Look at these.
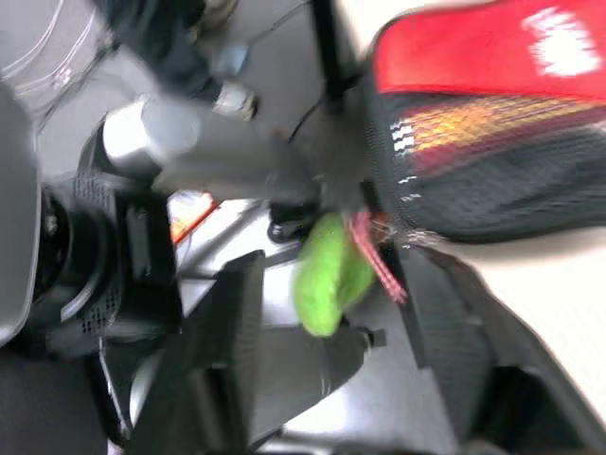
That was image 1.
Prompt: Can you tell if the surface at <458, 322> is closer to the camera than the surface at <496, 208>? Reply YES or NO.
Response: YES

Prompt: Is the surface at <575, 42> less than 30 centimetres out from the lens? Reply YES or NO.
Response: YES

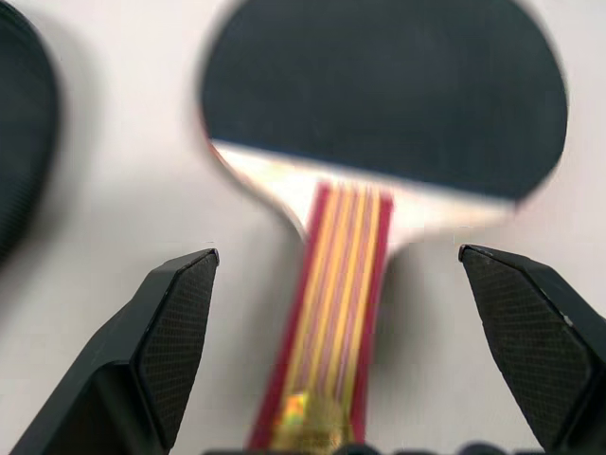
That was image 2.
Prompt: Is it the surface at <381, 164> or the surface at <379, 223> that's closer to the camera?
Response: the surface at <379, 223>

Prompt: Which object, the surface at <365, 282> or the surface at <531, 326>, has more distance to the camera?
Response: the surface at <365, 282>

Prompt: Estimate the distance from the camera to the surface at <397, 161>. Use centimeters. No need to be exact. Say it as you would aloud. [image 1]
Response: twenty centimetres

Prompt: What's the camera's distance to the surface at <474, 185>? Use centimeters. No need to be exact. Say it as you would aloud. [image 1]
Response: eighteen centimetres

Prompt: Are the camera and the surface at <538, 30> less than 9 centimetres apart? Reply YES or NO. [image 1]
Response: NO

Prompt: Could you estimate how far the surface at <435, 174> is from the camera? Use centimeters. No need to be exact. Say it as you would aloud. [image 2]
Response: fifteen centimetres

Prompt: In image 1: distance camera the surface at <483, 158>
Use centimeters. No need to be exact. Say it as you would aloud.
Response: eighteen centimetres

